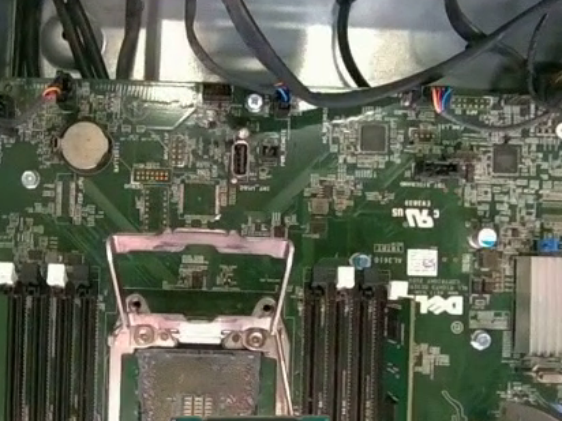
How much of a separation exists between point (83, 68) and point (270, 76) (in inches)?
3.29

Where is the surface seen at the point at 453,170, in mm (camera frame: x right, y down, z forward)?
(72, -16, 238)

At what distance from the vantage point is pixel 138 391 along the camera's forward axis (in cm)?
21.6

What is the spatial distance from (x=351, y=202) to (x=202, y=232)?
88 mm

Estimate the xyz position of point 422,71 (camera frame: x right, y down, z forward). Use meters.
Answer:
(0.058, -0.058, 0.239)

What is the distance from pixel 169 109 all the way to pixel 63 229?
0.225 feet

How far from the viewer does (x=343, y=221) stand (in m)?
0.238

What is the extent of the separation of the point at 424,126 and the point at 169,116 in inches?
4.36

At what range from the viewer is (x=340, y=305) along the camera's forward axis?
0.748 feet

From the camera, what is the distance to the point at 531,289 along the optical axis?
9.27 inches

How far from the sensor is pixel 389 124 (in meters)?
0.245

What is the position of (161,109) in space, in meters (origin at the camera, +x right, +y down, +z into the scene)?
(-0.052, -0.043, 0.233)

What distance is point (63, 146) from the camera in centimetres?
22.0

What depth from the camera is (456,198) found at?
0.805 feet

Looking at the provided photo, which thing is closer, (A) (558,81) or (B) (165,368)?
(B) (165,368)

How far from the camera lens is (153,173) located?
22.9 cm

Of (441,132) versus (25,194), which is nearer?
(25,194)

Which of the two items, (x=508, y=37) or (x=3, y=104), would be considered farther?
(x=508, y=37)

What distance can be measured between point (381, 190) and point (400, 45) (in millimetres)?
72

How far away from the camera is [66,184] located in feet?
0.735

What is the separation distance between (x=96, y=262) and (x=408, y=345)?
5.13 inches
